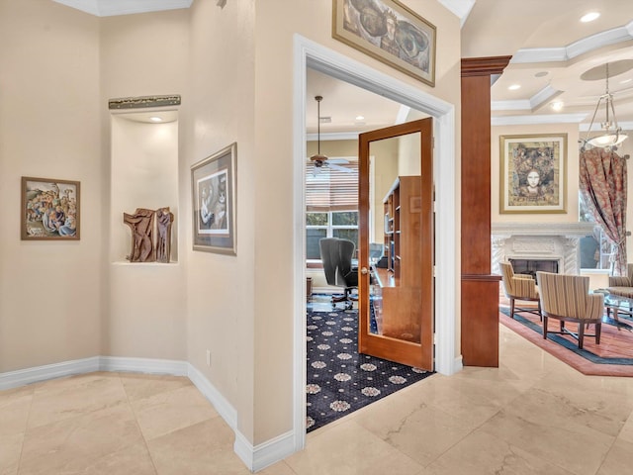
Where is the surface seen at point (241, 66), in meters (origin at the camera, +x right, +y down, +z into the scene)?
(-0.43, -0.98, 1.82)

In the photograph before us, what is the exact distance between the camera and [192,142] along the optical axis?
2.70 m

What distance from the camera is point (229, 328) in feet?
7.07

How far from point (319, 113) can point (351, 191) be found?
1715mm

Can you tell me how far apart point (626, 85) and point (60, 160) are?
7655 mm

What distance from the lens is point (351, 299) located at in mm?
5555

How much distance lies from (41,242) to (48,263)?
7.3 inches

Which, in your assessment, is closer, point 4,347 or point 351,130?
point 4,347

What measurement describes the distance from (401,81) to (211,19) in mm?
1491

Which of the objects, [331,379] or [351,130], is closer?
[331,379]

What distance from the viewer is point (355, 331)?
413cm

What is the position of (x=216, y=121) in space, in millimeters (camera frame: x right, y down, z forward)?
(-728, -843, 2303)

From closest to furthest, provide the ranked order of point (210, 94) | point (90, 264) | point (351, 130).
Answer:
1. point (210, 94)
2. point (90, 264)
3. point (351, 130)

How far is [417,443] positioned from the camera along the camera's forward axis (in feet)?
6.26

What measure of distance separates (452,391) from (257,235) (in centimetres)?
208

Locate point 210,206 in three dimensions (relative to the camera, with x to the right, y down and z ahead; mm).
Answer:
(-791, -232, 2361)

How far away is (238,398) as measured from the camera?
1.84 m

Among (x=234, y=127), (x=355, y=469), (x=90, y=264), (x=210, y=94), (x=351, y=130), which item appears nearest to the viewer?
(x=355, y=469)

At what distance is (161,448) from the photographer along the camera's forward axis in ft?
6.07

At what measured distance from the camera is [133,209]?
120 inches

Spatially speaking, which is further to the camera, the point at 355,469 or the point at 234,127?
the point at 234,127

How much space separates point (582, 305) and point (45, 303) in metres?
5.32

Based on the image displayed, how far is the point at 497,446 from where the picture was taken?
74.4 inches
